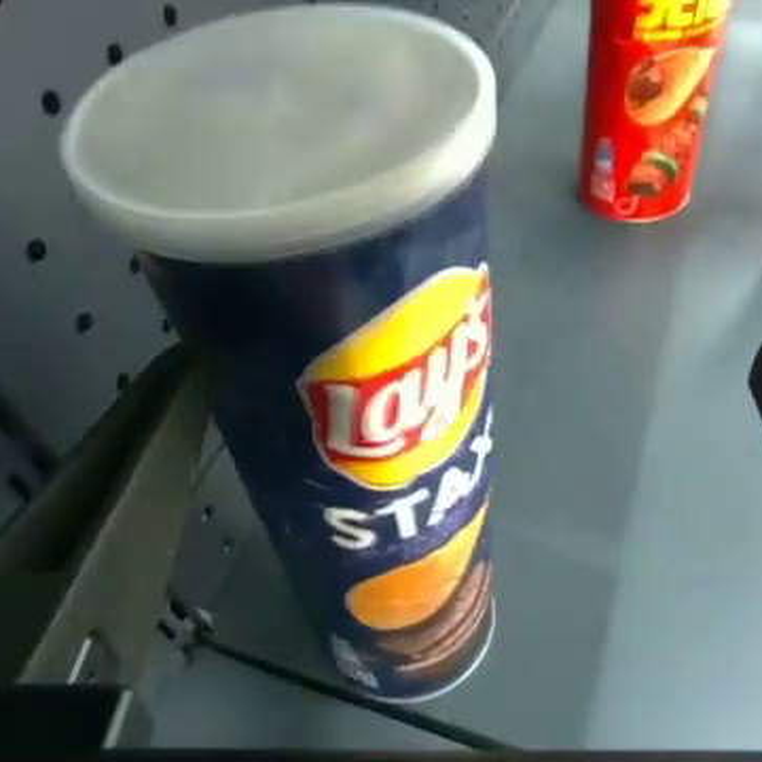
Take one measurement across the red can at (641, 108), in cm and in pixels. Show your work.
Real span ≈ 6.4 cm
Opposite edges: (584, 104), (705, 113)
Span in pixels = √((705 - 584)² + (113 - 104)²) = 121 px
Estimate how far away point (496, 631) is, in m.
0.271
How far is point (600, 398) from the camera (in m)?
0.341
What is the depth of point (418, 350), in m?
0.121
